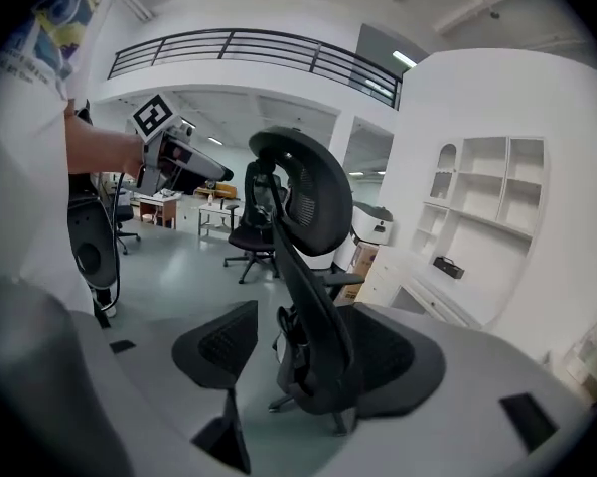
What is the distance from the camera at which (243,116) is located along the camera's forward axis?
3.106m

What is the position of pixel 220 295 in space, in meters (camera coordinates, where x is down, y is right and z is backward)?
(0.537, -0.728, -1.309)

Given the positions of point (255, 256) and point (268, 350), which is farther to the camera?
point (255, 256)

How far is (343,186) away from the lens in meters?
0.148

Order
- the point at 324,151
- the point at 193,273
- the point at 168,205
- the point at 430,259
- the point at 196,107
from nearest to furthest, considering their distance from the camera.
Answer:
the point at 324,151 → the point at 430,259 → the point at 193,273 → the point at 168,205 → the point at 196,107

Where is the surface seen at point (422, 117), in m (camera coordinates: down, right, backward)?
(-1.583, 1.615, -1.304)

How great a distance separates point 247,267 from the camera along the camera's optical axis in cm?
164.5

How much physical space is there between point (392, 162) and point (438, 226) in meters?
1.361

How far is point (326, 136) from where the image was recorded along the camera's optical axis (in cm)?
349.3

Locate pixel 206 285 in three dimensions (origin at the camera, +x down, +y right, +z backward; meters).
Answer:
(0.472, -0.917, -1.375)

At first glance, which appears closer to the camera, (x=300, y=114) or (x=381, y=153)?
(x=300, y=114)

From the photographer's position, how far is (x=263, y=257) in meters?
2.007

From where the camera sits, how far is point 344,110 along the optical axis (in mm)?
1823

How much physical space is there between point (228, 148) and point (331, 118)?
143.84 inches

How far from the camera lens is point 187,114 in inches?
117.29

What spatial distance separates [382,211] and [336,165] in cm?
175.6

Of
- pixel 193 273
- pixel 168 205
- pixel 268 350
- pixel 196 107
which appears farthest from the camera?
pixel 196 107

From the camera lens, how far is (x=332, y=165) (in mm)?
145

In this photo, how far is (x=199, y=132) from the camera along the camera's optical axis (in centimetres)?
413.1

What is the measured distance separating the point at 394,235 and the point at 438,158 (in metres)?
1.094

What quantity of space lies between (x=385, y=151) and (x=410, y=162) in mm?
2238

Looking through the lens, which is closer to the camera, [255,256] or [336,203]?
[336,203]

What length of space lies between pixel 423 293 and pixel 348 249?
99.5cm
